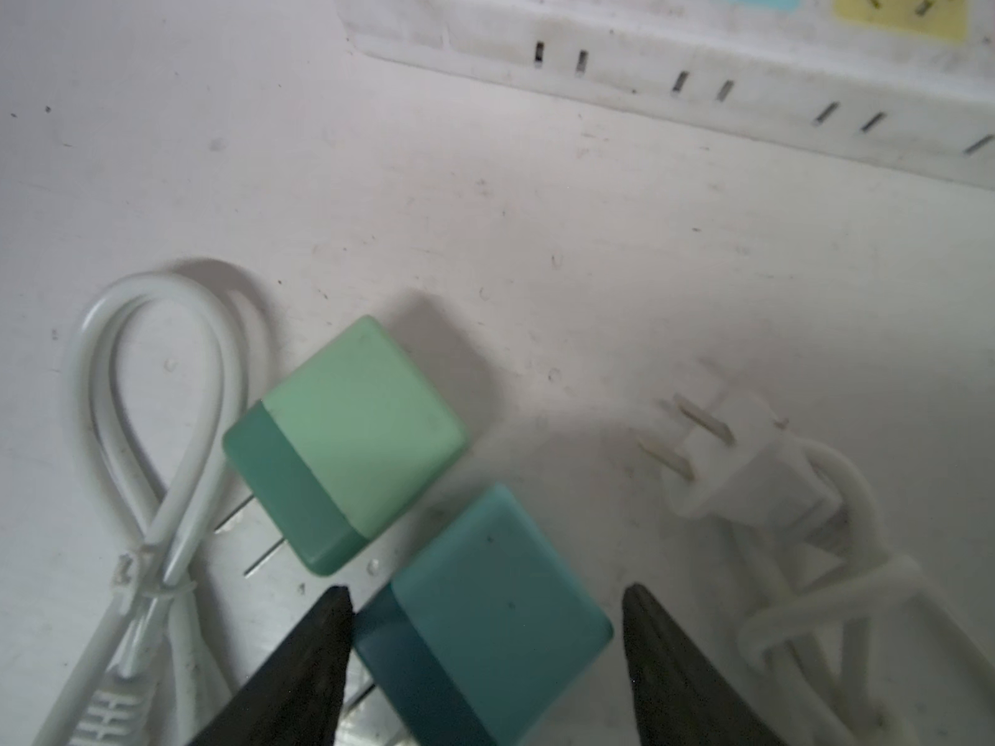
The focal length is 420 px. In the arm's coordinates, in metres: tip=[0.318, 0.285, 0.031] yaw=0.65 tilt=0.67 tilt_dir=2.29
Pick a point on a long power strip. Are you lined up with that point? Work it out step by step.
Long power strip: at (944, 89)
Going straight down, the gripper lands at: (483, 605)
Gap right in the picture ≈ 0.121 m
Gap up in the picture ≈ 0.118 m
Picture right, in the arm's axes = (cos(yaw), sin(yaw)) = (cos(0.65), sin(0.65)) = (0.796, 0.605)
Picture up, in the arm's axes = (-sin(yaw), cos(yaw)) = (-0.605, 0.796)
Move = gap right * picture right + gap up * picture up = 0.121 * (0.796, 0.605) + 0.118 * (-0.605, 0.796) = (0.025, 0.167) m
New position = tip + move = (0.318, 0.285) + (0.025, 0.167) = (0.343, 0.452) m
Length of the move = sqrt(0.025^2 + 0.167^2) = 0.169 m
Lined up (within 0.02 m)? 0.169 >= 0.02, so no
